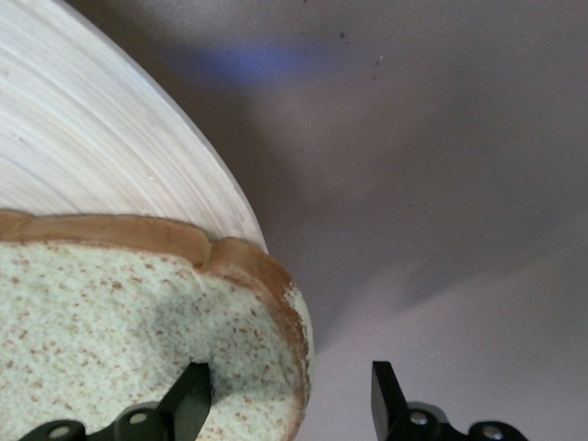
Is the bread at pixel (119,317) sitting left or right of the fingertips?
left
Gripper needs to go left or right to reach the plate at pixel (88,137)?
left
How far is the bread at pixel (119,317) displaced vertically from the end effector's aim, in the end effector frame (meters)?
up 0.036 m
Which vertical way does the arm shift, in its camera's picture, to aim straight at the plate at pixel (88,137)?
up
